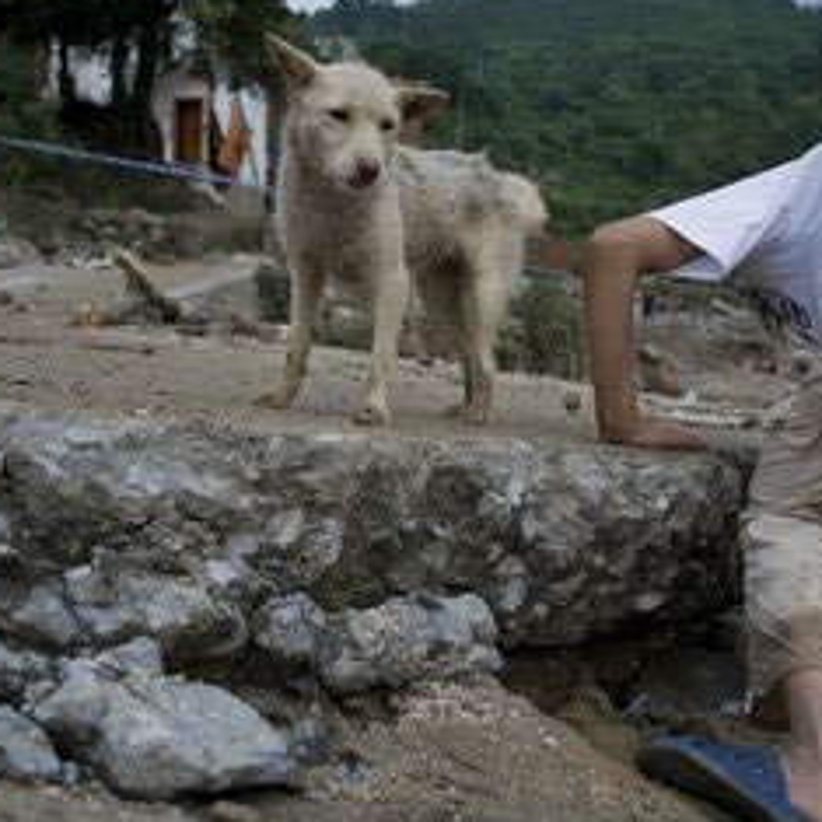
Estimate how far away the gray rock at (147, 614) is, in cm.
219.1
